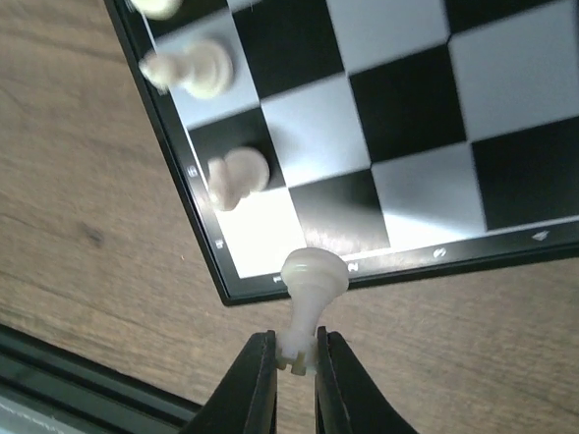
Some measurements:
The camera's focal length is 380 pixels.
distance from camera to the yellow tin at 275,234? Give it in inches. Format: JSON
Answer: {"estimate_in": null}
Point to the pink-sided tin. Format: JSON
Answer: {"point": null}
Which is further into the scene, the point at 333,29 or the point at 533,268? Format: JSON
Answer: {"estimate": "point at 533,268"}
